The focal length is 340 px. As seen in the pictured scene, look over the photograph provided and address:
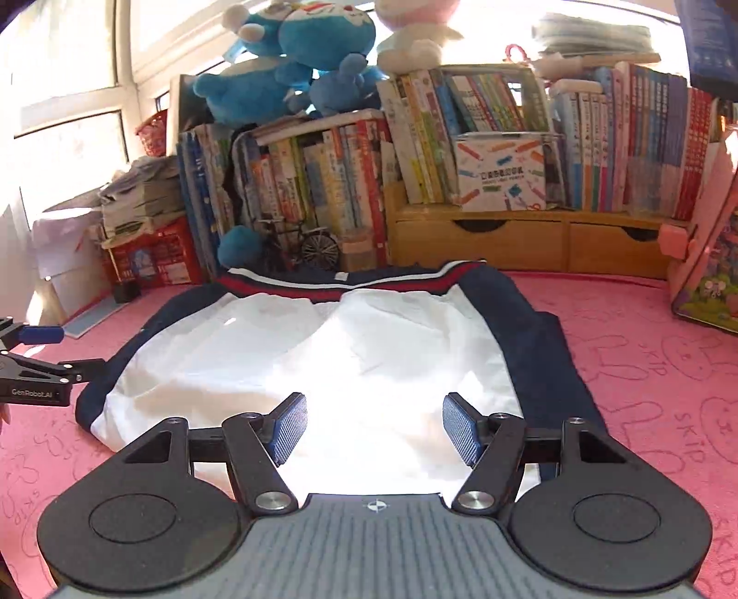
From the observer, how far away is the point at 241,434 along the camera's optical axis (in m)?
0.081

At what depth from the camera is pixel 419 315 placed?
283mm

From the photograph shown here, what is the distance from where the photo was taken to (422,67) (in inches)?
15.73

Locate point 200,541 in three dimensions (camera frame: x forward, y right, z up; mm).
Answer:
(42, -28, -36)

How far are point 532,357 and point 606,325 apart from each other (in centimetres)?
15.3

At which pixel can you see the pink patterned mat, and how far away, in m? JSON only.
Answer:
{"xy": [646, 368], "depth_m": 0.240}

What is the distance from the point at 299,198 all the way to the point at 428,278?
285mm

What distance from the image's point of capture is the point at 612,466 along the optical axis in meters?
0.058

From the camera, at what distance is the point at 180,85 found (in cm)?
42.8

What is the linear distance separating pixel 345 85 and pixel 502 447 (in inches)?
20.18

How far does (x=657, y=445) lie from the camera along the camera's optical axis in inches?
6.79

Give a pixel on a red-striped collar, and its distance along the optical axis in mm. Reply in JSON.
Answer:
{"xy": [327, 293], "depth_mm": 380}

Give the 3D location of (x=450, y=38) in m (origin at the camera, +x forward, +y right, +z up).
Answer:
(0.369, 0.105, 0.403)

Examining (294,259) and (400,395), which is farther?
(294,259)

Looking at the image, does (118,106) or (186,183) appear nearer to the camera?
(186,183)

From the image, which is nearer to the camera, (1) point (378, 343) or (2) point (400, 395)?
(2) point (400, 395)

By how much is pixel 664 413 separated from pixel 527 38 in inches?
21.58

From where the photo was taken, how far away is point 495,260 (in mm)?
443

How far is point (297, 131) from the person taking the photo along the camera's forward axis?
1.503ft
